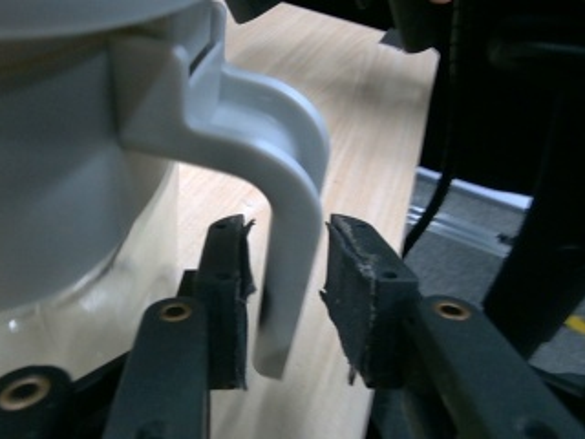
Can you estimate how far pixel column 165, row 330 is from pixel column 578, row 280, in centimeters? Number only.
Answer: 39.3
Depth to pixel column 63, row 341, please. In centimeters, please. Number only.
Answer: 11.3
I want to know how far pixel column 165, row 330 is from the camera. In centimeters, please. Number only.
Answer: 6.0
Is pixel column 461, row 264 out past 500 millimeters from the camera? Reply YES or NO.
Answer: YES
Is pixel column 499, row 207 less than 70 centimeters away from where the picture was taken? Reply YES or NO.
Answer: NO
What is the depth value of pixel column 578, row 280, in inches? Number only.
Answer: 14.0
